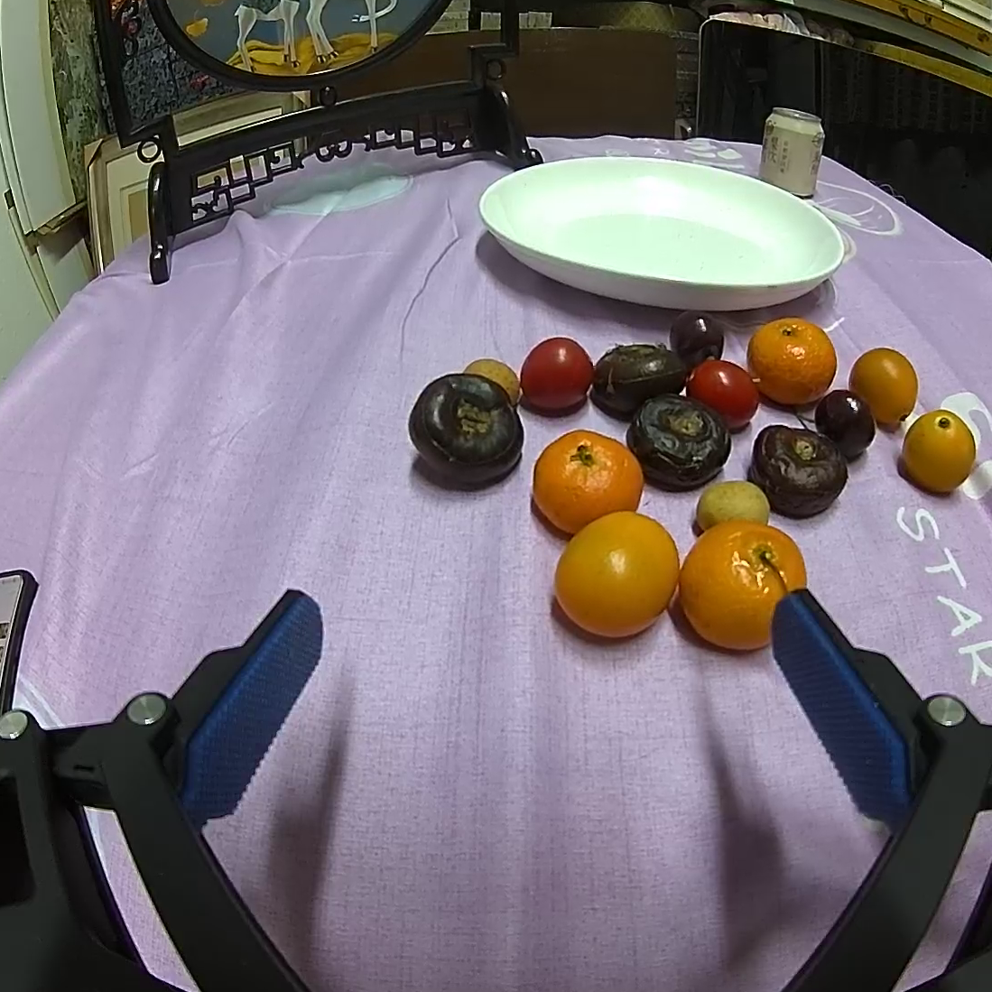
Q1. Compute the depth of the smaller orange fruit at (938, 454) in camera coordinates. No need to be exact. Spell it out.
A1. Nineteen centimetres.

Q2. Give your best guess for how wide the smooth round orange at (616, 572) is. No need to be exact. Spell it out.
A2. Four centimetres.

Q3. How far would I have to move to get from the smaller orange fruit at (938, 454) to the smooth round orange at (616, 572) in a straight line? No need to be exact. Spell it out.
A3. Sixteen centimetres.

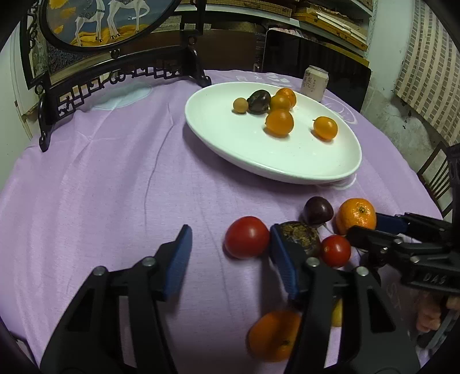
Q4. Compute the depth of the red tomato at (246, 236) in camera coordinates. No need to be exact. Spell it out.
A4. Eleven centimetres.

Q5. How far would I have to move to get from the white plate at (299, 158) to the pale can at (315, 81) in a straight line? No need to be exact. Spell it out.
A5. Twenty-nine centimetres.

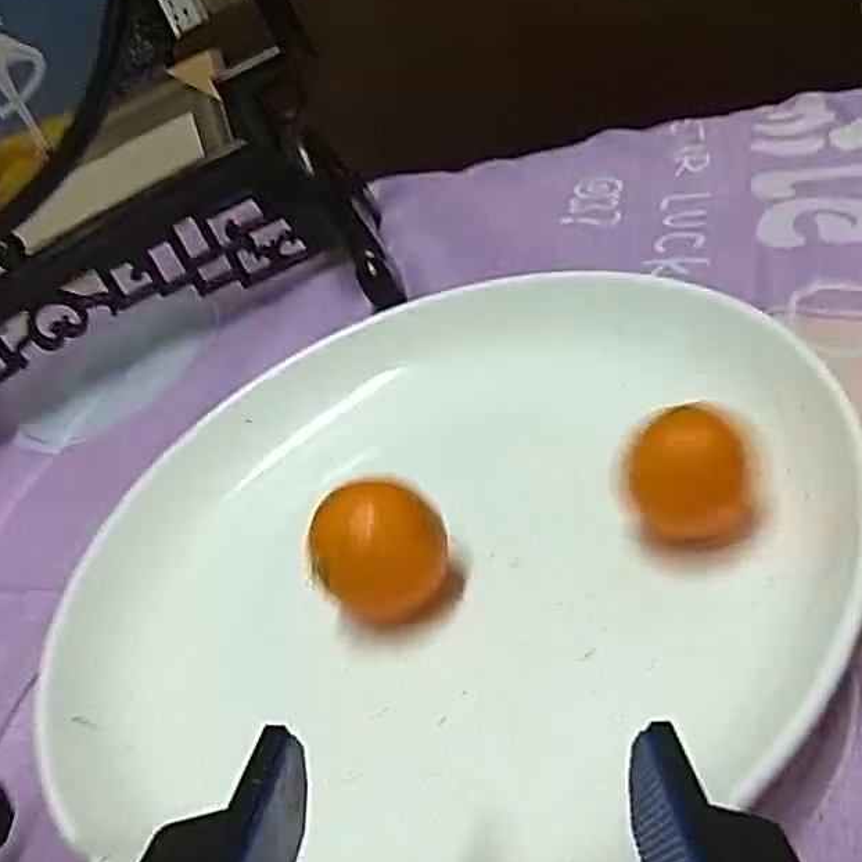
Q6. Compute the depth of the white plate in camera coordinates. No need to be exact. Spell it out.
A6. Twenty-two centimetres.

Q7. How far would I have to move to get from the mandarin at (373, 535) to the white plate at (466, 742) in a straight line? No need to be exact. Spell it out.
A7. Six centimetres.

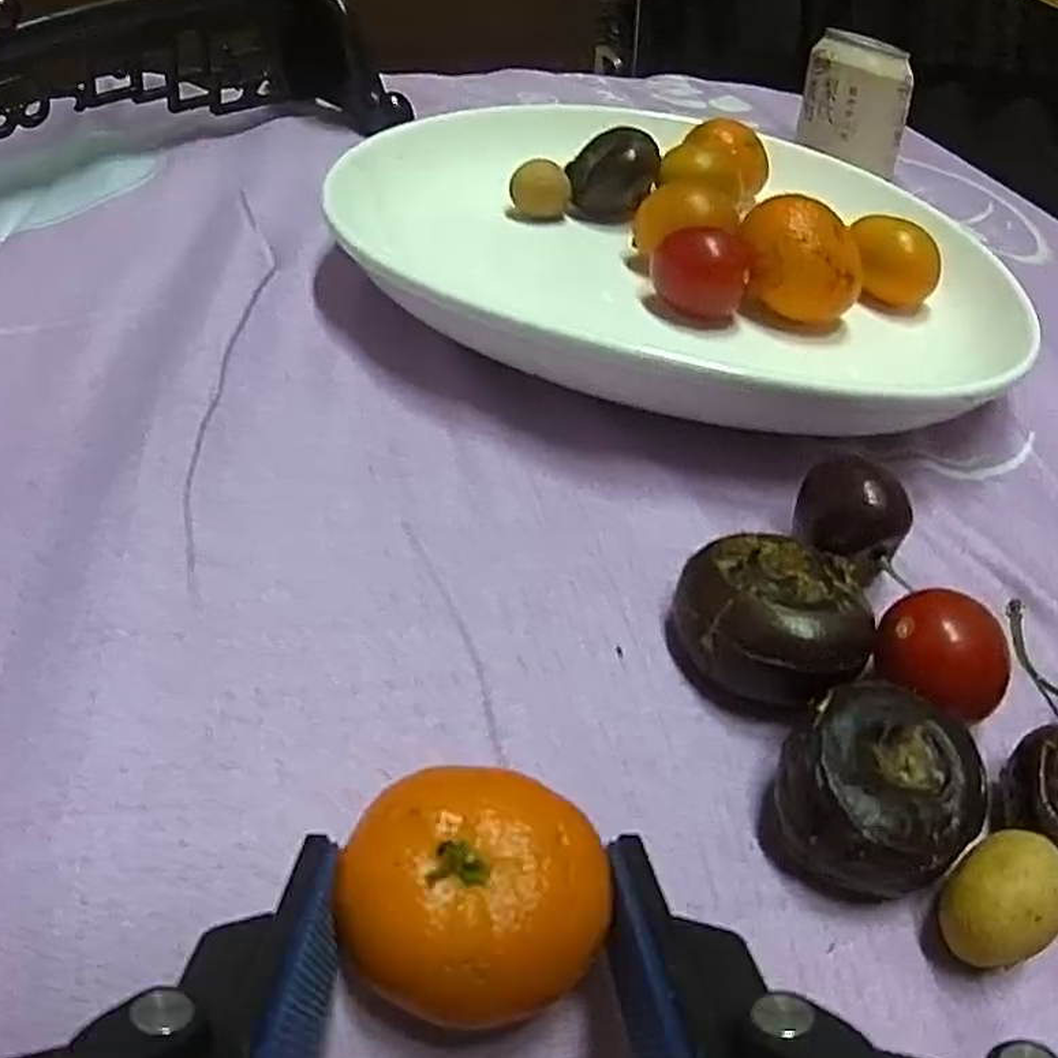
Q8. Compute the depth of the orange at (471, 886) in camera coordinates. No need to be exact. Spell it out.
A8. Ten centimetres.

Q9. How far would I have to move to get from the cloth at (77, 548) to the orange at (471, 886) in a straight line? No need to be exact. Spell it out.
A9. Thirteen centimetres.

